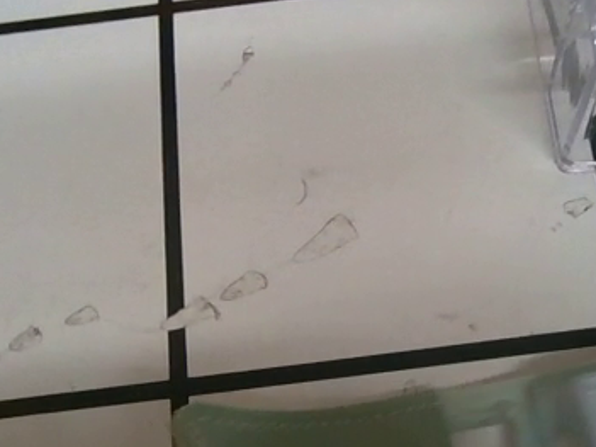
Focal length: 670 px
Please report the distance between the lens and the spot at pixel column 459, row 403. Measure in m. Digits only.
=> 0.131
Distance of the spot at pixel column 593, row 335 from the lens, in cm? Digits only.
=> 13.6
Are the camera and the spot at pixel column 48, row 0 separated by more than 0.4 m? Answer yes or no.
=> no
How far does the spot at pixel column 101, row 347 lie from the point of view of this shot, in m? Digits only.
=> 0.145
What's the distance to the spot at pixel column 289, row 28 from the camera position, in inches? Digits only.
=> 7.0
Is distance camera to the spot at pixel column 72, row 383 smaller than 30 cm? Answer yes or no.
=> yes
